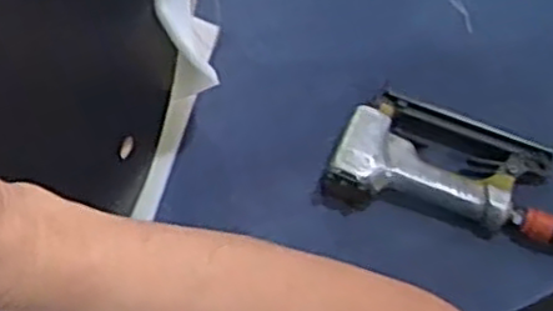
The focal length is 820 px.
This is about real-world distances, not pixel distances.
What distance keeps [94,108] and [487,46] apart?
0.459 meters

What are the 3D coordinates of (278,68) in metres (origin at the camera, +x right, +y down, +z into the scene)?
(0.002, -0.094, 0.877)

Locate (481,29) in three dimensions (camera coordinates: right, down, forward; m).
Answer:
(0.228, -0.141, 0.935)

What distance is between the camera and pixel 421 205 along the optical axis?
0.790 m

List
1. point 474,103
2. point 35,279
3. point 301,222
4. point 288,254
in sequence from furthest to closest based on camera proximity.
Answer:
point 474,103 → point 301,222 → point 288,254 → point 35,279

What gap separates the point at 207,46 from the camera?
866 millimetres

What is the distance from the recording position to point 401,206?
794mm

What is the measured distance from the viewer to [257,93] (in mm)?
831

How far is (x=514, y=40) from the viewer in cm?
93.7

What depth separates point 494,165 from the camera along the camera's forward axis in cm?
81.9

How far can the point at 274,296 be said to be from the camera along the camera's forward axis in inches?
15.97

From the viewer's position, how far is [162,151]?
793mm

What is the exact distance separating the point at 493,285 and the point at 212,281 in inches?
18.92

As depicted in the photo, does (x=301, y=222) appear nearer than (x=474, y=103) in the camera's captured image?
Yes

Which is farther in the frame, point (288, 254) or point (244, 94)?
point (244, 94)

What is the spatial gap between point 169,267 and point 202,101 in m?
0.447

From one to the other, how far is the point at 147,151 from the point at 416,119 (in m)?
0.271

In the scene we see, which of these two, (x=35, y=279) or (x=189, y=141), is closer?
(x=35, y=279)

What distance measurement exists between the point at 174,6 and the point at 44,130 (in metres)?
0.167

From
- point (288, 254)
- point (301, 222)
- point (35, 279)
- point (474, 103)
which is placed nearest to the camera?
point (35, 279)

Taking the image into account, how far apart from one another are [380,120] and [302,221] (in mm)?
124

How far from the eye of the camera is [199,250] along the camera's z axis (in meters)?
0.397

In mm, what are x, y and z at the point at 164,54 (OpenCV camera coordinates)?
(-98, -88, 706)
